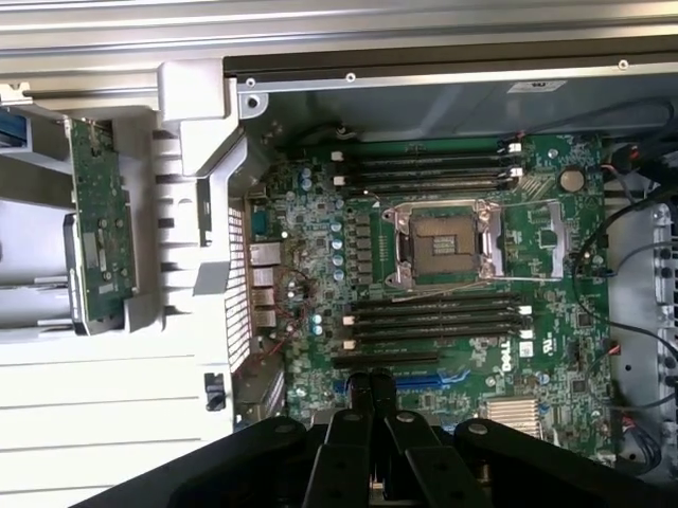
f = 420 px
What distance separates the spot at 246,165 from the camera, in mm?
237

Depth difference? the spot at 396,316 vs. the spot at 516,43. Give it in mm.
155

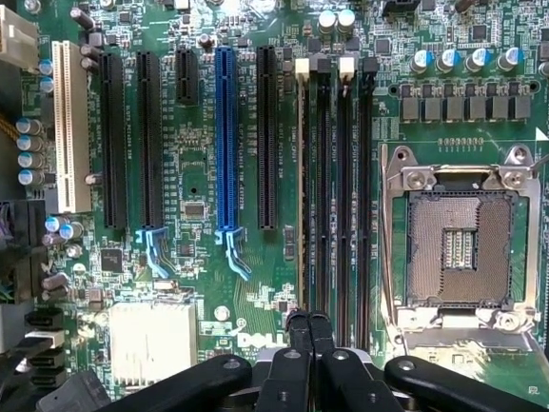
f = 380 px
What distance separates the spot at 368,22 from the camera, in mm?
187

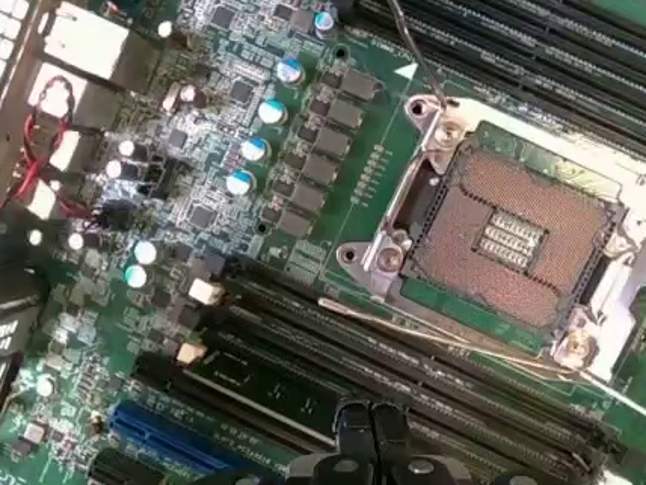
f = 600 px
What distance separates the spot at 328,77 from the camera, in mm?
209

